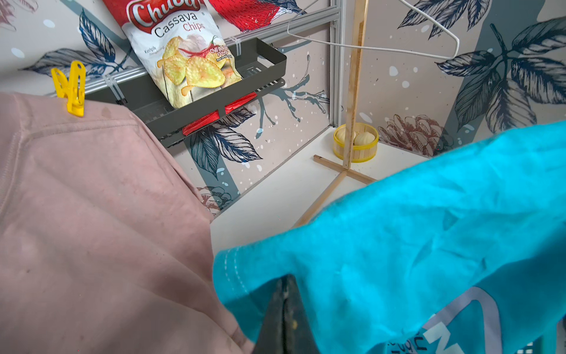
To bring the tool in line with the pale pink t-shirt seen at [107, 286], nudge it left.
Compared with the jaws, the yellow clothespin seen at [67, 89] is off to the left.
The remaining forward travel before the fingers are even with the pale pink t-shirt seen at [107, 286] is 5 cm.
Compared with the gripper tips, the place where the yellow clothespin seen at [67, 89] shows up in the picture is higher.
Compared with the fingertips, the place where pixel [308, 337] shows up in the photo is lower.
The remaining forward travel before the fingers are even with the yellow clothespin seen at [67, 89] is 15 cm.
